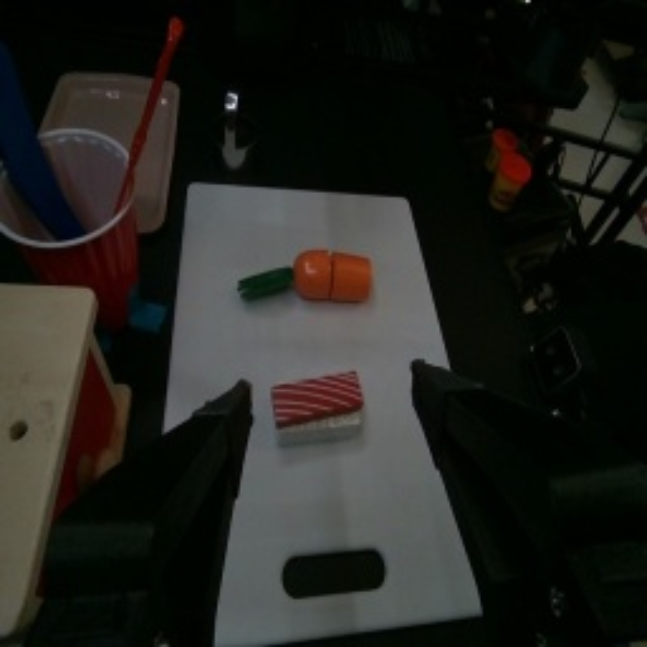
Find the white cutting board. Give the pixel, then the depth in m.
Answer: <380, 544>, 0.300 m
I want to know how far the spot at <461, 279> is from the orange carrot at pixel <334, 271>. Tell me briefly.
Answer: Close to 0.155 m.
